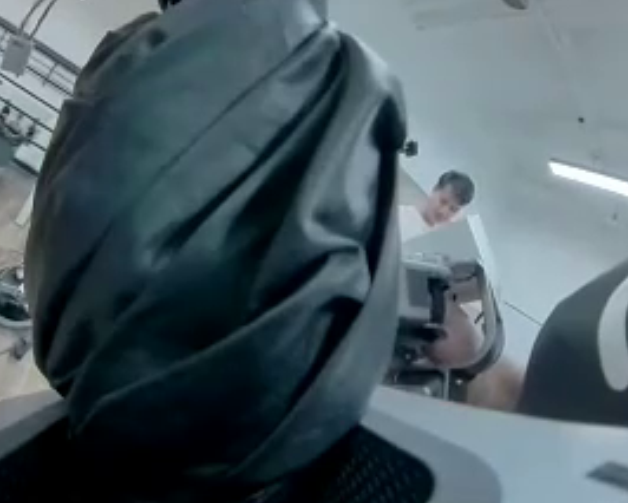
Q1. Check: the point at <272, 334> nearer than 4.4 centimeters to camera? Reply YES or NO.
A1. NO.

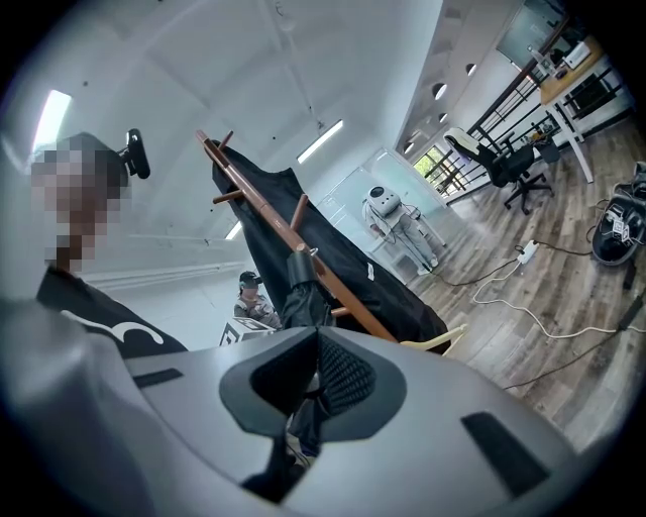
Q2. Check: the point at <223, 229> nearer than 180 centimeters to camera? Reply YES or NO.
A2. NO.

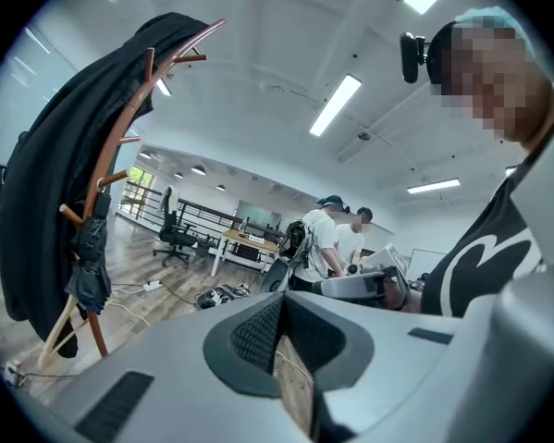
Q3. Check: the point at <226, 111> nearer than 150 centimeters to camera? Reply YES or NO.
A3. NO.

